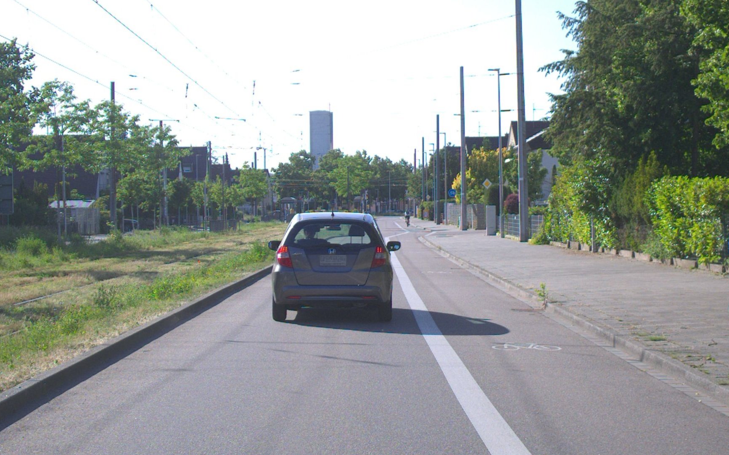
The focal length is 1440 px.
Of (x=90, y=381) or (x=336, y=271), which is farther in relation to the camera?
(x=336, y=271)

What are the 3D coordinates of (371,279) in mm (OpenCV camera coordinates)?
(99, 671, 18895)

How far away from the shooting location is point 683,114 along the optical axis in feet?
123

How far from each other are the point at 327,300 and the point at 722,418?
8800 mm

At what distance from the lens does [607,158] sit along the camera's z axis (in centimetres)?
4039

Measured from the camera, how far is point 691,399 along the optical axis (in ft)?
38.1

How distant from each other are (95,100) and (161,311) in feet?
112

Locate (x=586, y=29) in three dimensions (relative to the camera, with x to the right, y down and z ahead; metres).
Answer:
(7.02, -6.22, 45.57)

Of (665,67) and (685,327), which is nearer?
(685,327)

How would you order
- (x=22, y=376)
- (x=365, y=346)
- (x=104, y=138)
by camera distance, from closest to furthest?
(x=22, y=376)
(x=365, y=346)
(x=104, y=138)

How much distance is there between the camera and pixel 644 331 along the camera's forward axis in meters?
16.5

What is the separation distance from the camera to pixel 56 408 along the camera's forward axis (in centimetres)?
1081

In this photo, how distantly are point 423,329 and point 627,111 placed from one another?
21940mm

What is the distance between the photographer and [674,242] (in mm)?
35116

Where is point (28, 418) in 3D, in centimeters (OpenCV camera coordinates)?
(-240, 136, 1028)

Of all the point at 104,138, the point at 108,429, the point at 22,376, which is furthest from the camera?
the point at 104,138

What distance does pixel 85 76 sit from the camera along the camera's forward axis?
169ft

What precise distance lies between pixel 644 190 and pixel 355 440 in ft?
94.7

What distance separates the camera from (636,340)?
618 inches

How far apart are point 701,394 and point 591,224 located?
1469 inches

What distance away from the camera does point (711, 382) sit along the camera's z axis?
12177 mm

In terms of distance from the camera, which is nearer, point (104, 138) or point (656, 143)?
point (656, 143)

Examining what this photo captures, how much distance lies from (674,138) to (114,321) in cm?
2375
